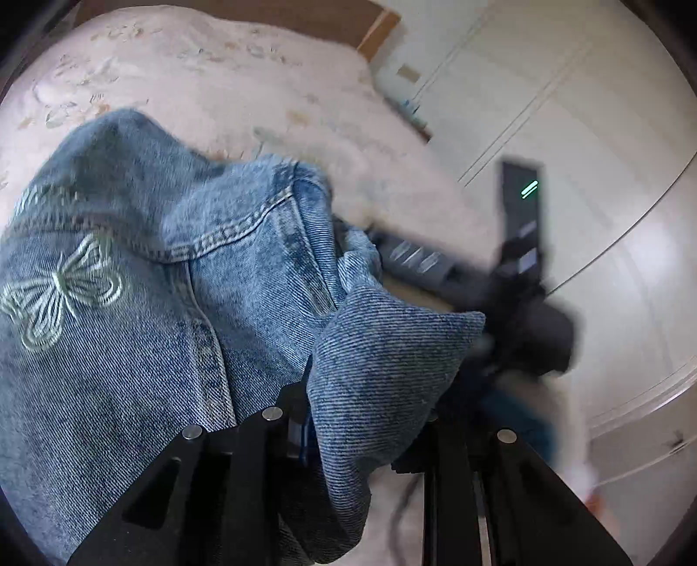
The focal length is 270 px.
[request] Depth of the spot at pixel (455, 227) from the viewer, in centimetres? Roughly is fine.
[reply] 38 centimetres
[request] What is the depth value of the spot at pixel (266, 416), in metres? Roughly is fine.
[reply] 0.08 metres
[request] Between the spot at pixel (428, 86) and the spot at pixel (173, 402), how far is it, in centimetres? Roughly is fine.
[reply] 216 centimetres
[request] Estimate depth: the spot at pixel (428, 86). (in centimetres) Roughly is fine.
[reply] 146 centimetres
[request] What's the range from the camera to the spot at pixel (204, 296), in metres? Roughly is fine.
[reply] 0.14 metres
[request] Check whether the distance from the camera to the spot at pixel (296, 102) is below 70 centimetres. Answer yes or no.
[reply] yes
